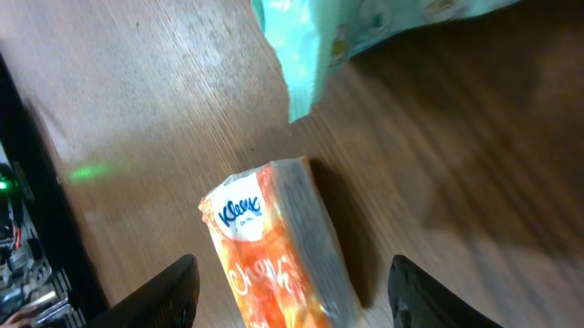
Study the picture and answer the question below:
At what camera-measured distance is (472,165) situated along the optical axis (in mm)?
98

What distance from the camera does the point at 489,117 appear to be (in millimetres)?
94

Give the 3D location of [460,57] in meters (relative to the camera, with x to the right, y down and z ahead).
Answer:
(0.056, -0.034, 0.096)

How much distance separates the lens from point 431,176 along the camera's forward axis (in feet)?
0.35

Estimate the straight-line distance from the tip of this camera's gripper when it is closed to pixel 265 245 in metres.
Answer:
0.03

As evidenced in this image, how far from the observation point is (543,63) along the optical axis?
85 mm

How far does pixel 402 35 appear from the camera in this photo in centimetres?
10.5

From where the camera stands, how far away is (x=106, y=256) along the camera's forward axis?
0.27 meters

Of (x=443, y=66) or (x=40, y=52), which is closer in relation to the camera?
(x=443, y=66)

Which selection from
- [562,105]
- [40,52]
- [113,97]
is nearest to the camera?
[562,105]

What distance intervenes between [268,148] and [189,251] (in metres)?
0.10

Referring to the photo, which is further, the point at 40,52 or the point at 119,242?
the point at 40,52

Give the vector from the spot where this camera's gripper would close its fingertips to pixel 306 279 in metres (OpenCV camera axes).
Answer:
(0.006, 0.009, 0.016)

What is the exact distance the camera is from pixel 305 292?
110 millimetres

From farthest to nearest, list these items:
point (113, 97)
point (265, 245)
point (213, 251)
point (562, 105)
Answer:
1. point (113, 97)
2. point (213, 251)
3. point (265, 245)
4. point (562, 105)

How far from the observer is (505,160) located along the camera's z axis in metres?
0.09

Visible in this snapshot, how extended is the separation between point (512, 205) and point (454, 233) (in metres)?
0.02

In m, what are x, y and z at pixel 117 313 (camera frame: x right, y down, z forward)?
(-0.036, 0.031, 0.061)

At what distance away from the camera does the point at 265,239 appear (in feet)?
0.39

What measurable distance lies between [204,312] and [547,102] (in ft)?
0.68

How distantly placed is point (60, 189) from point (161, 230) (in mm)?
181

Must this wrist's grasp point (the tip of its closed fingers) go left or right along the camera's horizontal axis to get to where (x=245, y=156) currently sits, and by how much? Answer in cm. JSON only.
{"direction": "left", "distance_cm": 2.3}

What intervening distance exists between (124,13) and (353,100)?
0.18 meters

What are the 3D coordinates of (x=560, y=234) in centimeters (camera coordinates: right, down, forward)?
(8.1, 2.2, 8.8)

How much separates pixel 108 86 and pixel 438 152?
234mm

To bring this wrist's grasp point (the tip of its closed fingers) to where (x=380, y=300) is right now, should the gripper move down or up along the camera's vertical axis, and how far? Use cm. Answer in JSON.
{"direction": "down", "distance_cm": 2.3}

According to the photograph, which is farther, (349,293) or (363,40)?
(349,293)
